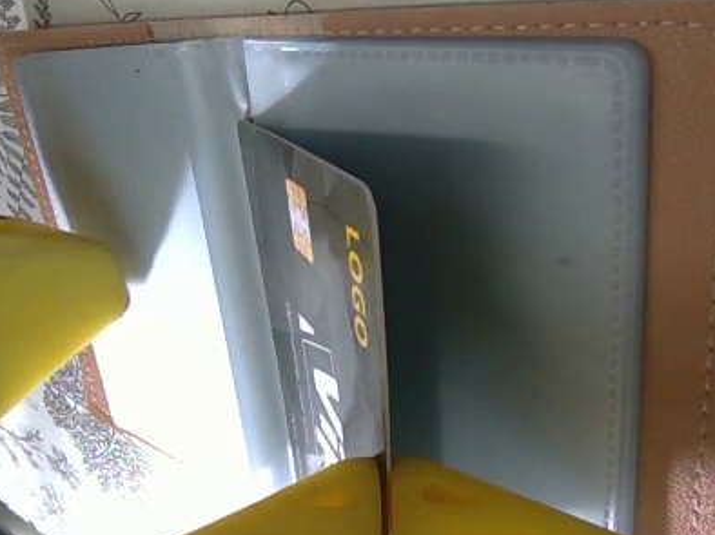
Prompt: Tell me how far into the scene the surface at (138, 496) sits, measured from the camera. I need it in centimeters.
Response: 22.4 centimetres

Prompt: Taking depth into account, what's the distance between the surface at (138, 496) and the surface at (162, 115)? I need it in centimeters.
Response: 14.1 centimetres

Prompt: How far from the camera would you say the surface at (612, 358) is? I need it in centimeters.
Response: 9.3 centimetres

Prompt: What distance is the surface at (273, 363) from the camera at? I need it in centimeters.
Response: 14.4 centimetres

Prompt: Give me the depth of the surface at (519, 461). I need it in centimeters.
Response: 10.9 centimetres

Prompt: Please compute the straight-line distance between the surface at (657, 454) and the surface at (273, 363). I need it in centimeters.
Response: 7.6 centimetres

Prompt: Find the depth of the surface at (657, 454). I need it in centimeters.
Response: 9.5 centimetres

